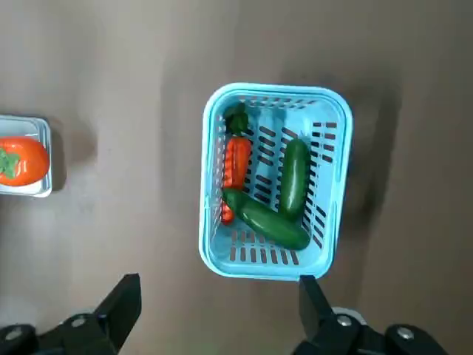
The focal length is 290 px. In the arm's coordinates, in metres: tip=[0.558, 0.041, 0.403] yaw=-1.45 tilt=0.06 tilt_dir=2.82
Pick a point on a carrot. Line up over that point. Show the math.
Carrot: at (239, 147)
Spot straight below the gripper: (238, 175)
Error right in the picture ~ 0.002 m
Error up in the picture ~ 0.049 m
Picture right, in the arm's axes = (cos(yaw), sin(yaw)) = (cos(-1.45), sin(-1.45)) = (0.121, -0.993)
Picture up, in the arm's axes = (-sin(yaw), cos(yaw)) = (0.993, 0.121)
Move = error right * picture right + error up * picture up = 0.002 * (0.121, -0.993) + 0.049 * (0.993, 0.121) = (0.049, 0.004) m
New position = tip + move = (0.558, 0.041) + (0.049, 0.004) = (0.607, 0.045) m
Distance to move = sqrt(0.049**2 + 0.004**2) = 0.049 m
Lined up before the move (within 0.02 m)? 0.049 >= 0.02, so no
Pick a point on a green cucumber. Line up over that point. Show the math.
Green cucumber: at (267, 222)
Spot straight below the gripper: (238, 175)
Error right in the picture ~ 0.049 m
Error up in the picture ~ -0.073 m
Picture right, in the arm's axes = (cos(yaw), sin(yaw)) = (cos(-1.45), sin(-1.45)) = (0.121, -0.993)
Picture up, in the arm's axes = (-sin(yaw), cos(yaw)) = (0.993, 0.121)
Move = error right * picture right + error up * picture up = 0.049 * (0.121, -0.993) + (-0.073) * (0.993, 0.121) = (-0.067, -0.057) m
New position = tip + move = (0.558, 0.041) + (-0.067, -0.057) = (0.491, -0.016) m
Distance to move = sqrt((-0.067)**2 + (-0.057)**2) = 0.088 m
Lined up before the move (within 0.02 m)? 0.088 >= 0.02, so no
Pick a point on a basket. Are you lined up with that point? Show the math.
Basket: at (312, 114)
Spot straight below the gripper: (238, 175)
Error right in the picture ~ 0.131 m
Error up in the picture ~ 0.105 m
Picture right, in the arm's axes = (cos(yaw), sin(yaw)) = (cos(-1.45), sin(-1.45)) = (0.121, -0.993)
Picture up, in the arm's axes = (-sin(yaw), cos(yaw)) = (0.993, 0.121)
Move = error right * picture right + error up * picture up = 0.131 * (0.121, -0.993) + 0.105 * (0.993, 0.121) = (0.120, -0.117) m
New position = tip + move = (0.558, 0.041) + (0.120, -0.117) = (0.678, -0.076) m
Distance to move = sqrt(0.120**2 + (-0.117)**2) = 0.168 m
Lined up (within 0.02 m)? 0.168 >= 0.02, so no
